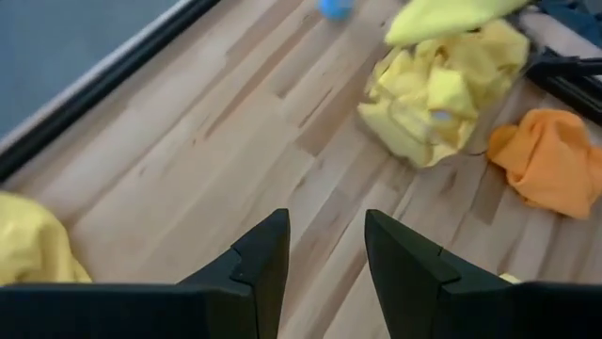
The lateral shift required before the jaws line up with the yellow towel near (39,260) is 28.3 cm left.
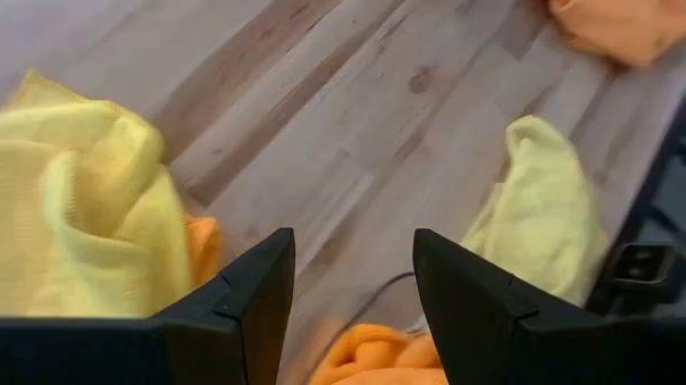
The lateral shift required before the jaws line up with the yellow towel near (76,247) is 13.5 cm left.
